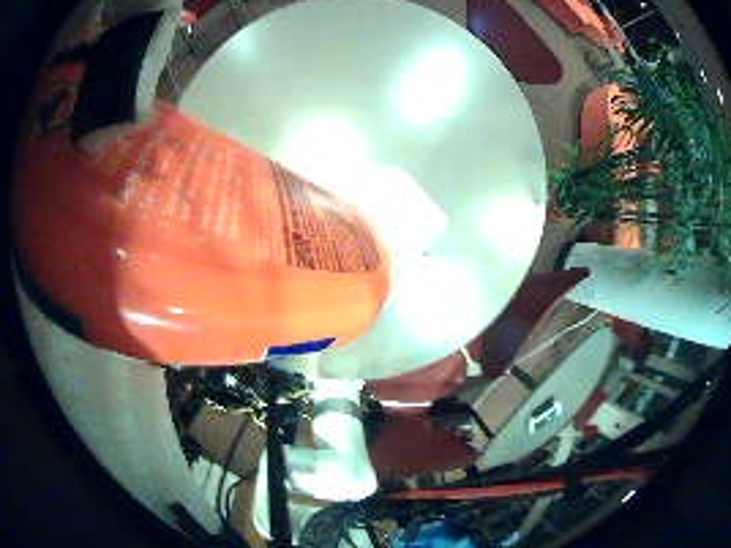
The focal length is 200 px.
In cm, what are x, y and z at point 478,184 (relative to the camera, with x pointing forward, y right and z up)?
(36.0, 23.9, 17.8)

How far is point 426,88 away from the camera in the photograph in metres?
0.298

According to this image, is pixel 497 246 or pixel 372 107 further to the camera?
pixel 497 246

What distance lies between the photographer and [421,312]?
0.422m

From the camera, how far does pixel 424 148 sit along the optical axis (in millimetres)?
336

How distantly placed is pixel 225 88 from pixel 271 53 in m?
0.134

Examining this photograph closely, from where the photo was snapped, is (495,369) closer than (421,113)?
No

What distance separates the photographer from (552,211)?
959mm

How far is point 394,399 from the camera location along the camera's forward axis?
3.003 feet

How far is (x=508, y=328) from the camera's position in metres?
0.579

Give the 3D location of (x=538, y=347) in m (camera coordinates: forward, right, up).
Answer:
(1.518, 1.551, -0.802)

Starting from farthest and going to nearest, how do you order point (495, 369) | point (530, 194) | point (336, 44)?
point (495, 369), point (530, 194), point (336, 44)

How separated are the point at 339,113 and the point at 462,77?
1.003 ft

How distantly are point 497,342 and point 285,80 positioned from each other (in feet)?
3.047

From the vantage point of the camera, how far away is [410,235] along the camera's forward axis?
37.7 cm

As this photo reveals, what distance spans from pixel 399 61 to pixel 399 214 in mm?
347

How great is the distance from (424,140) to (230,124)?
40.9 centimetres

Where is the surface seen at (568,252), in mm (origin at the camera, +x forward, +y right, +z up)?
(1346, 1845, 60)

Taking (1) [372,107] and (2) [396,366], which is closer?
(1) [372,107]

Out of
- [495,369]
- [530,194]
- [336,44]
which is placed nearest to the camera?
[336,44]

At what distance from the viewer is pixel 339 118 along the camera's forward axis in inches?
12.33

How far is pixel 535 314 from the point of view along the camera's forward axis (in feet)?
1.655

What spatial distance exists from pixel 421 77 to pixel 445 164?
0.683 ft
